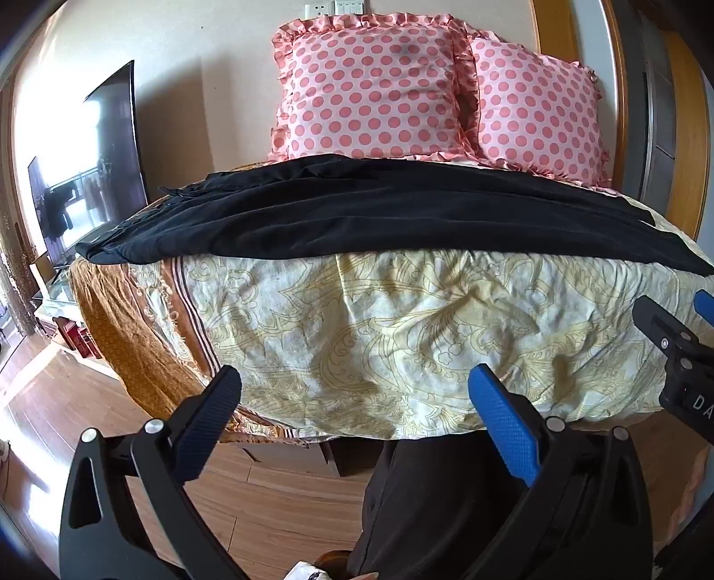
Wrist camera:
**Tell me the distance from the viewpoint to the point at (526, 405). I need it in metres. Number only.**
0.075

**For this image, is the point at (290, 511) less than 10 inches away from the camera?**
nope

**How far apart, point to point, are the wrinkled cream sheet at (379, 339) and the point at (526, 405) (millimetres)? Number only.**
138

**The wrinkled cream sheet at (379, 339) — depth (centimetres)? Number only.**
20.7

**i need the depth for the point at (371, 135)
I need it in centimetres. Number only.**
54.3

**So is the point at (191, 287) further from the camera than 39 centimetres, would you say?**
nope

